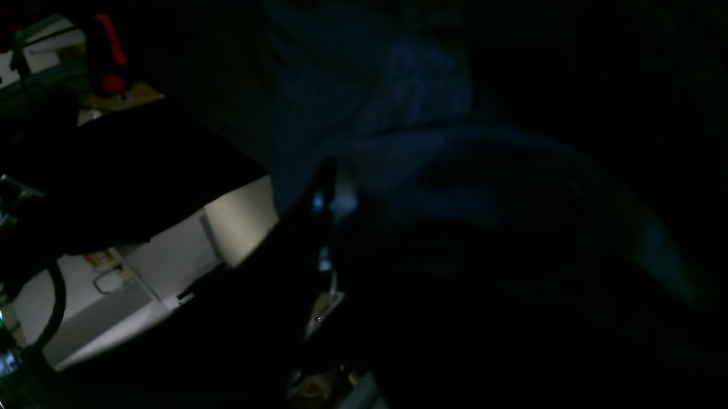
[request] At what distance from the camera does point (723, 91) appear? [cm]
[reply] roughly 7.6cm
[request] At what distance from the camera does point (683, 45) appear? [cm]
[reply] roughly 7.8cm
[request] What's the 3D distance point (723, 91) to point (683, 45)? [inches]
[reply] roughly 0.6in
